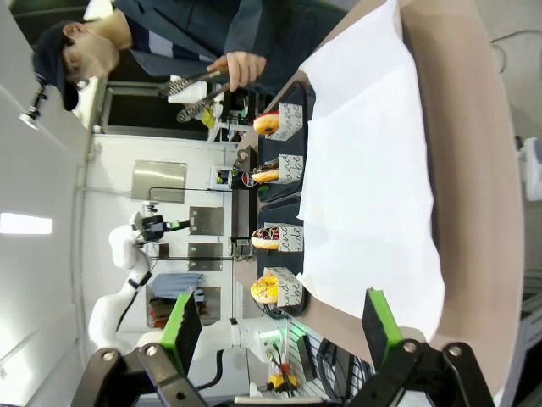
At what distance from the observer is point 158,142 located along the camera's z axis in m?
3.932

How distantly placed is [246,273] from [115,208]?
3.356 metres

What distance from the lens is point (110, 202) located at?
12.218 ft

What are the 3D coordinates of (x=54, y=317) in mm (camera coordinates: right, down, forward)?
(-2389, 1175, 2771)

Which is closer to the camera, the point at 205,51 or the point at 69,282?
the point at 205,51

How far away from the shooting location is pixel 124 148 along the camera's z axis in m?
3.784

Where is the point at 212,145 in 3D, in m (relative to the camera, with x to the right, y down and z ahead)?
(-0.752, -0.937, 4.163)

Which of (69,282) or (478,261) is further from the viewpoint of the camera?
(69,282)

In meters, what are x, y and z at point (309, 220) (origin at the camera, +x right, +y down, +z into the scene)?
(0.073, 0.012, 0.521)

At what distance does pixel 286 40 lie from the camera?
629mm

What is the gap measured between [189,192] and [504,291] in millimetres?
4050

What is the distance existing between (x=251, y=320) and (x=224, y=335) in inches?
5.24

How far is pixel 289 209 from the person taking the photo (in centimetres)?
67.0

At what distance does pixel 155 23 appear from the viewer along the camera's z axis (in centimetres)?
56.3

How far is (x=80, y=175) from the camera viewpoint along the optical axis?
138.03 inches

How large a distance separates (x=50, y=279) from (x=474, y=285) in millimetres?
3682

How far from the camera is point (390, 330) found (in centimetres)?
9.7

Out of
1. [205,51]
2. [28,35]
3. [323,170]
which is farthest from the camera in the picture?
[28,35]

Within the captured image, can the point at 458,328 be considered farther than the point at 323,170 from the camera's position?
No

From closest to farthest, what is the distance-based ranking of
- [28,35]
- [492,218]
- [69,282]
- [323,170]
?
[492,218]
[323,170]
[28,35]
[69,282]

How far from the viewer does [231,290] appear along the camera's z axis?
13.694ft

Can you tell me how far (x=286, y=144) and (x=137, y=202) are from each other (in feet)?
11.831

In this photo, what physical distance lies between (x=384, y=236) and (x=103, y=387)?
339mm
